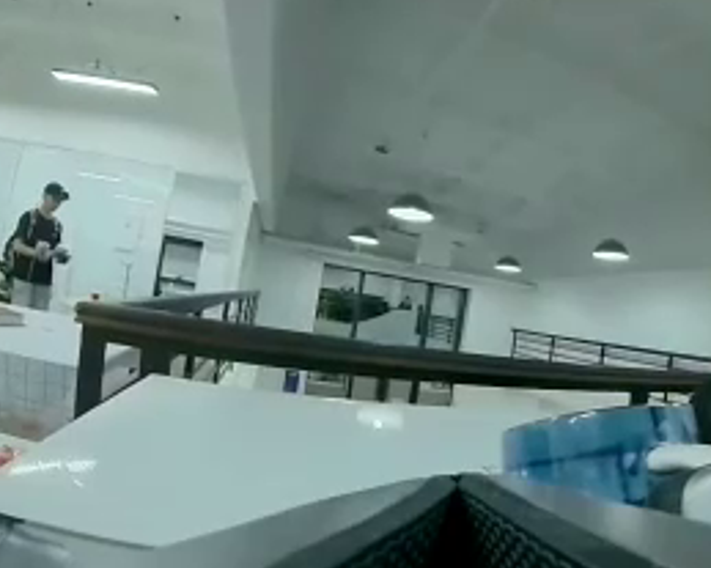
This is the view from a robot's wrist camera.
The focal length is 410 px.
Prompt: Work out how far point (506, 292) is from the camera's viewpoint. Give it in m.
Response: 5.91 meters

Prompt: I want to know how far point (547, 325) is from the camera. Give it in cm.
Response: 570 centimeters

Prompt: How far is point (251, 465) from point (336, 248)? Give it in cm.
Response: 589 centimeters

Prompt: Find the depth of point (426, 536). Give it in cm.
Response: 9 centimeters

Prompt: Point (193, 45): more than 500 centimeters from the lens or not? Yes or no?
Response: no

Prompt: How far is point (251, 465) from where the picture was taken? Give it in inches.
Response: 9 inches

